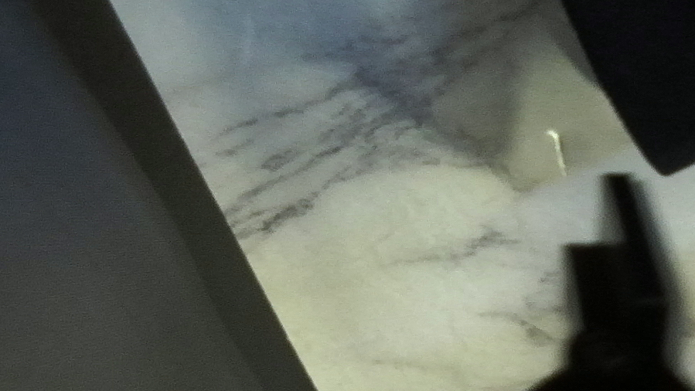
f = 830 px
[request] Is pixel (423, 55) less than 70 mm away from where the picture was taken? Write 1 for yes and 0 for no.
[reply] 0
[request] Could you check if pixel (294, 137) is closer to the camera than 400 mm? Write 1 for yes and 0 for no.
[reply] 1
[request] Which is the more faraway one, pixel (271, 139) or pixel (694, 154)?
[reply] pixel (271, 139)
[request] How far back from the lens is pixel (349, 379)? Give it in mm.
[reply] 236
[request] Compute the norm of the vector from pixel (423, 55) to pixel (439, 68). Give it in mm.
[reply] 4
